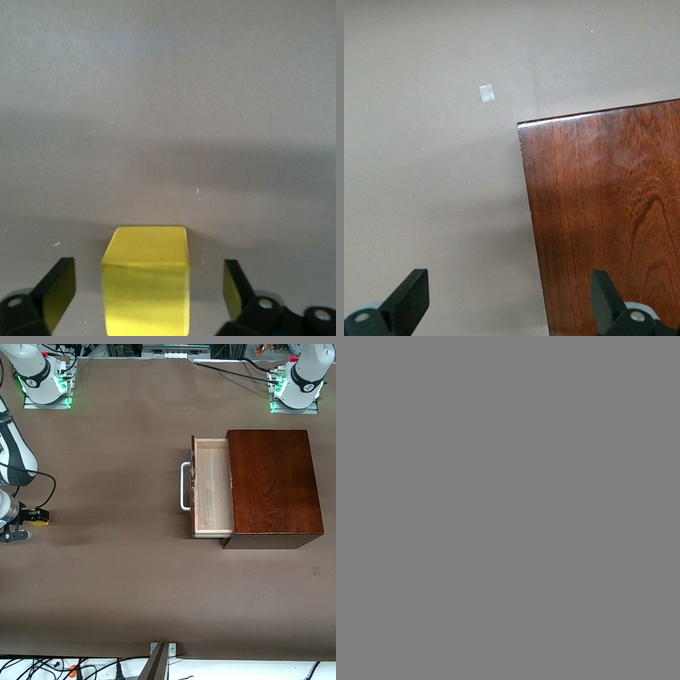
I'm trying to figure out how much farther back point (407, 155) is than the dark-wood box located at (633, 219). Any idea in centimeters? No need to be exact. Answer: Approximately 22 cm.
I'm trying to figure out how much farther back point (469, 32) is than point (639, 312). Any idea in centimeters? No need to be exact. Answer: Approximately 43 cm.
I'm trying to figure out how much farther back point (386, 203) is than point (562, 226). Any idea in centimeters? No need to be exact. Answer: Approximately 23 cm.
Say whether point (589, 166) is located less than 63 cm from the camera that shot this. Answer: Yes.
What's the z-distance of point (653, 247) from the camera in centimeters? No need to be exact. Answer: Approximately 34 cm.
